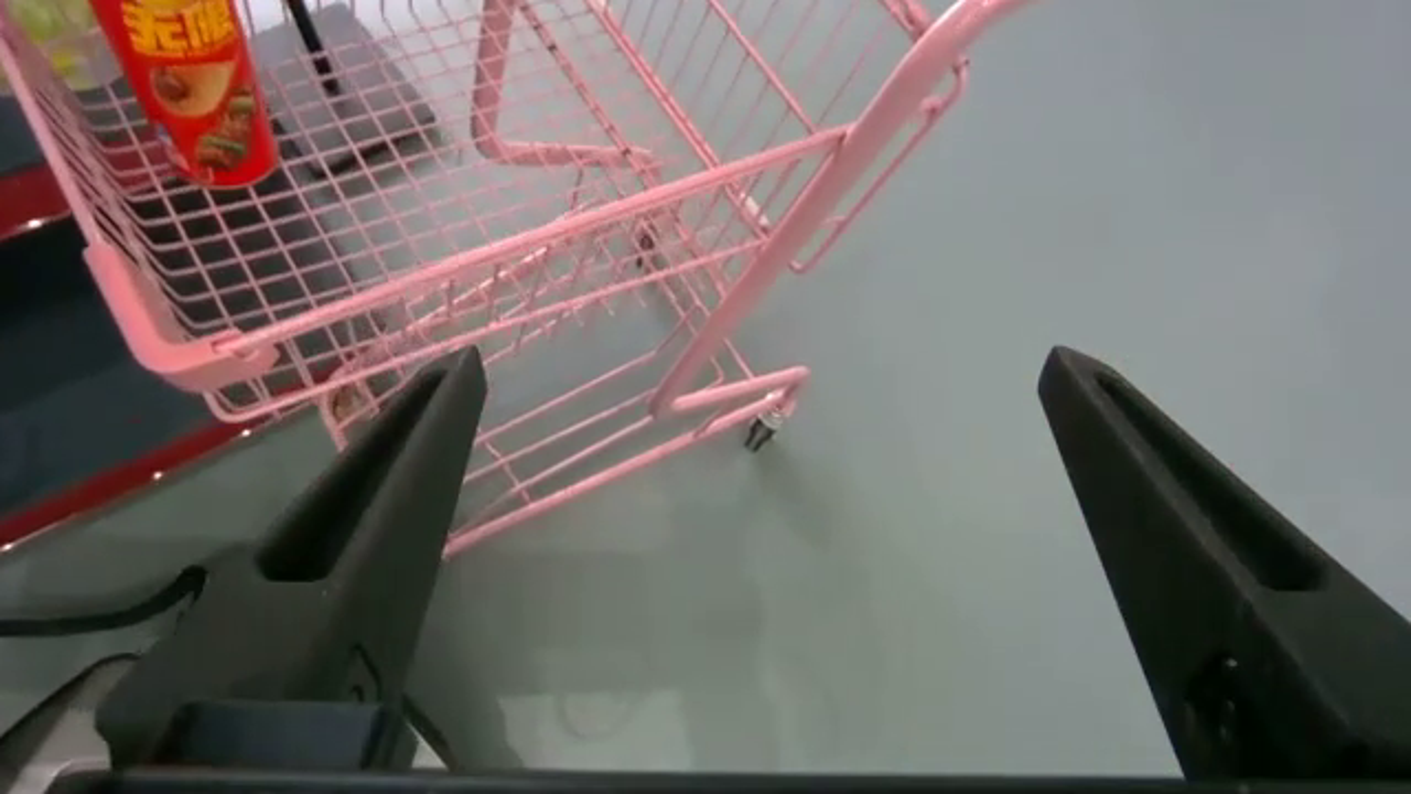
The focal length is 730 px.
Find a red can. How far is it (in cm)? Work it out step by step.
Pixel: (199, 89)
Edges: (139, 102), (252, 65)
Apparent size = √((252 - 139)² + (102 - 65)²) = 119 px
Physical size ≈ 6.6 cm
Distance from the camera = focal length × physical size / apparent size = 730 × 6.6 / 119 = 40.5 cm
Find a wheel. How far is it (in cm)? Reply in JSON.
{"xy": [759, 433], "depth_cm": 107.6}
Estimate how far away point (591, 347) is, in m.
1.101
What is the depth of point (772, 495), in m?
1.087
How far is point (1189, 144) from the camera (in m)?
1.517
